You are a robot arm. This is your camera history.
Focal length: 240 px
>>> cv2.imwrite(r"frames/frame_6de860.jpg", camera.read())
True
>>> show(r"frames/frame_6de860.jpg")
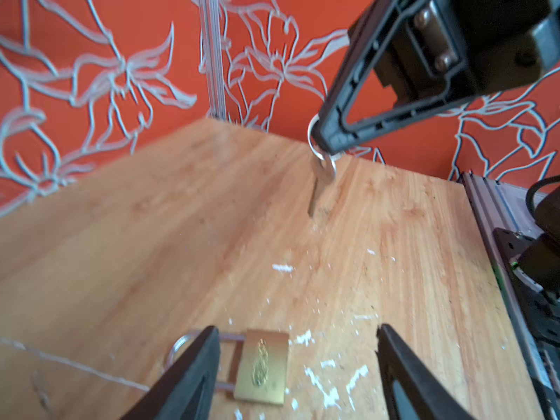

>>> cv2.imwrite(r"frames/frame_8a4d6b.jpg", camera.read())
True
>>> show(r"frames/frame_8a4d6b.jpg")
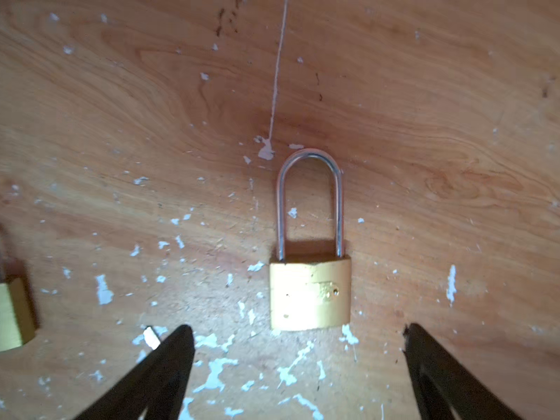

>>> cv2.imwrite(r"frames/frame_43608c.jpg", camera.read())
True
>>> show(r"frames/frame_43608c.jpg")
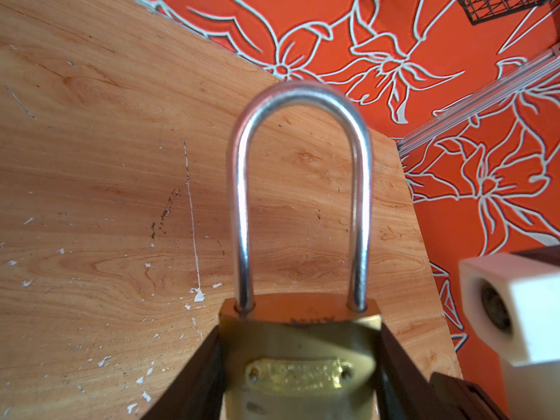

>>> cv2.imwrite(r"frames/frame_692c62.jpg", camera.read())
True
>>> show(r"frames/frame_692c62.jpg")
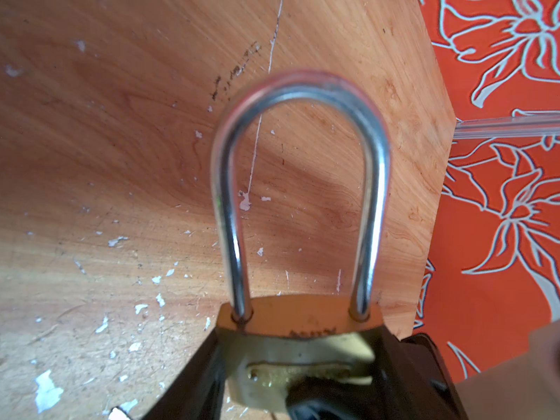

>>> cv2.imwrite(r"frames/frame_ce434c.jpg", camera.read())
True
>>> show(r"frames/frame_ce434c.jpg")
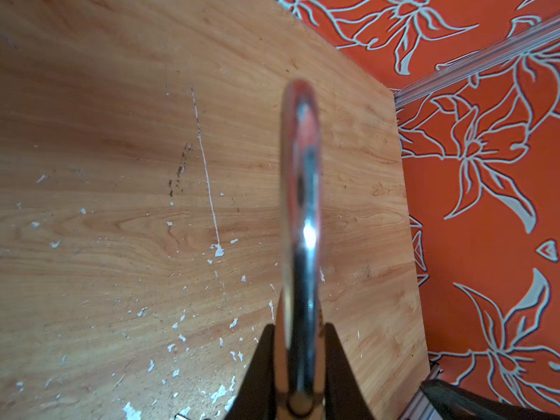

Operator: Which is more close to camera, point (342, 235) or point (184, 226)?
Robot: Point (184, 226)
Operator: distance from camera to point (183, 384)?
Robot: 23.5cm
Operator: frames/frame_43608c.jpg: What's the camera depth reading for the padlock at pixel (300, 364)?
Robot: 7.9cm
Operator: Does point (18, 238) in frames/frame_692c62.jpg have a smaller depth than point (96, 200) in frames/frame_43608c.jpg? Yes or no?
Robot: Yes
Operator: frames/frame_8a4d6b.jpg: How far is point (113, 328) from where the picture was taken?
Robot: 17.4cm
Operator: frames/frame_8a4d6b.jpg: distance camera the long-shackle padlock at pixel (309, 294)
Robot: 16.0cm
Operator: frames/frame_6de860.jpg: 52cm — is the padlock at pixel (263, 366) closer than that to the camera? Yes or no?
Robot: Yes
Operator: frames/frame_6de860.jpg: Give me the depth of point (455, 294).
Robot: 30.8cm
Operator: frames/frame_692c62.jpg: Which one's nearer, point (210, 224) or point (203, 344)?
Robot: Point (203, 344)
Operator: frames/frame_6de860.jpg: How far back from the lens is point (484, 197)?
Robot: 48.3cm
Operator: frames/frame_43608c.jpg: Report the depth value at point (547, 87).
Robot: 46.1cm
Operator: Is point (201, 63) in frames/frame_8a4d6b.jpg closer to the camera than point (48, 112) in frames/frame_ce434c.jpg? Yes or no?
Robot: Yes
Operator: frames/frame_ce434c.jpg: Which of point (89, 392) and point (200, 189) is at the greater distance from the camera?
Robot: Point (200, 189)
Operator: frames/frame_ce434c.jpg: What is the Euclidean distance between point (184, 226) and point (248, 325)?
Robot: 13.0cm
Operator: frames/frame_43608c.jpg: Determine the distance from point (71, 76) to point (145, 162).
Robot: 10.7cm
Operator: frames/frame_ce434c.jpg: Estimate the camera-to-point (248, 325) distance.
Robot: 28.3cm
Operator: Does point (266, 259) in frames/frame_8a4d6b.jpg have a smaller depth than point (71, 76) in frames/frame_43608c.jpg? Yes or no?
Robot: Yes
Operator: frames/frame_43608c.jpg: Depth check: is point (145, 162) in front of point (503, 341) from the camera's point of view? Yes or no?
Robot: No
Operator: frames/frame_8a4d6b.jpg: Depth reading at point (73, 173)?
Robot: 15.9cm
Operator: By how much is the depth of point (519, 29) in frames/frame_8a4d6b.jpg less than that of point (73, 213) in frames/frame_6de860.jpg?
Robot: 23.4cm
